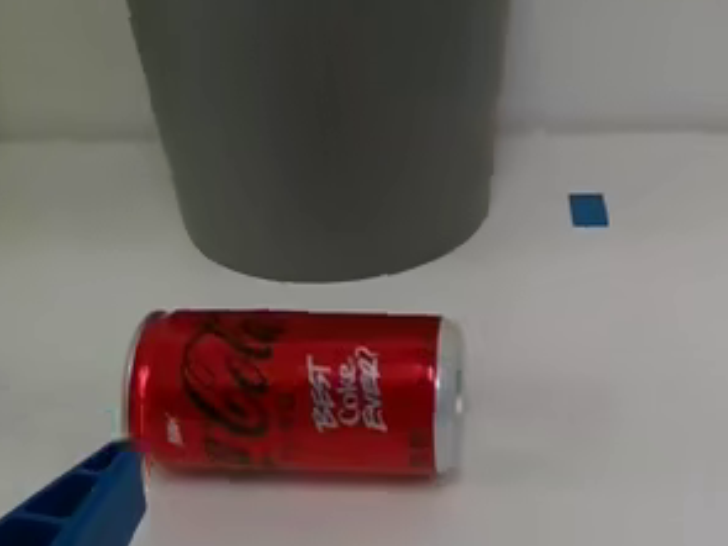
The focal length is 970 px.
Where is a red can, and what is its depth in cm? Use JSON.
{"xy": [292, 394], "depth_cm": 30.3}
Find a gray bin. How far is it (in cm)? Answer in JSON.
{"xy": [307, 1], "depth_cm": 37.8}
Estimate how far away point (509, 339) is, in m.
0.404
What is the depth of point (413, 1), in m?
0.393
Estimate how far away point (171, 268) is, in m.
0.452
